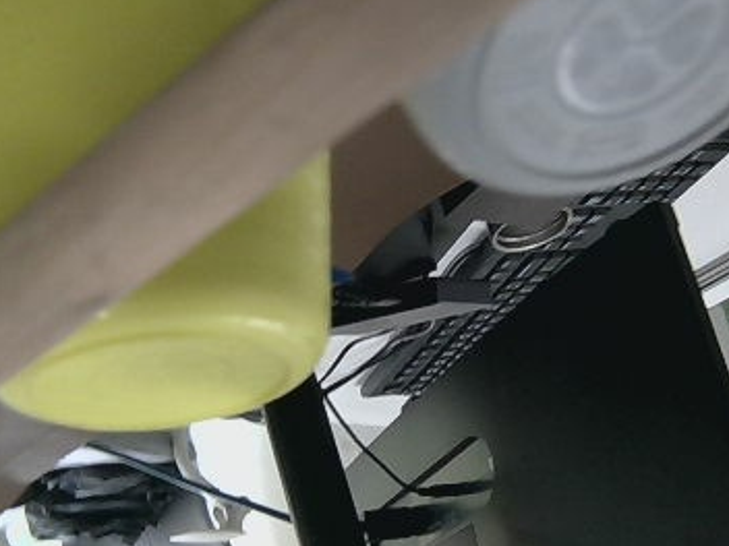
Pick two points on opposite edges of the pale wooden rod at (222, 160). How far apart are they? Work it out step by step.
Physical span ~ 1.2 cm
Edge pixels: (168, 90), (253, 200)
Apparent span = sqrt((253 - 168)**2 + (200 - 90)**2) = 139 px
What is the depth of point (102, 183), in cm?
9.0
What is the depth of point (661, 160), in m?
0.134
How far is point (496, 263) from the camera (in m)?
0.753
